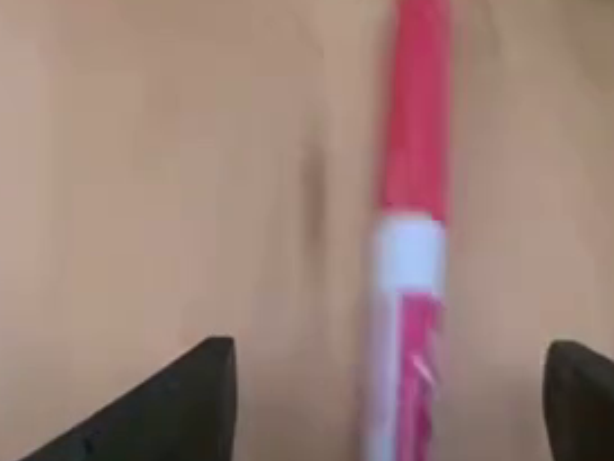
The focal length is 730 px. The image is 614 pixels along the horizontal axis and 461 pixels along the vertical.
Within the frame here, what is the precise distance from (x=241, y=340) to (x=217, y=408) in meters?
0.031

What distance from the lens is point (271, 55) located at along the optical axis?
0.140m

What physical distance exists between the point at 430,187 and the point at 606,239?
0.110 feet

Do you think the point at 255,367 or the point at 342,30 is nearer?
the point at 255,367

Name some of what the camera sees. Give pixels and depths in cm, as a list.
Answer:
- pink marker (403, 241): 12.3 cm

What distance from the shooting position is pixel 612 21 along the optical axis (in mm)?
147

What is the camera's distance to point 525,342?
0.400ft

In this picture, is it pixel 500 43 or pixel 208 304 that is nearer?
pixel 208 304

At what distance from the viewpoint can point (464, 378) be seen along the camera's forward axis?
11.9 centimetres

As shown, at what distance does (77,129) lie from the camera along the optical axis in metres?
0.132

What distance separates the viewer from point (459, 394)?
0.118 meters

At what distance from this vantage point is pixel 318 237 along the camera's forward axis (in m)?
0.127

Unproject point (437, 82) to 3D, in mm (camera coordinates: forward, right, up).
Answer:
(135, 24, 27)

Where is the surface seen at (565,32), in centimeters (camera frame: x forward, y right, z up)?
(14.5, 5.1, 3.9)

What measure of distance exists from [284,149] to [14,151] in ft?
0.156

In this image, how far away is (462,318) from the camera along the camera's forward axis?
123 millimetres

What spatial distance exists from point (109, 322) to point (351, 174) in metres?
0.049
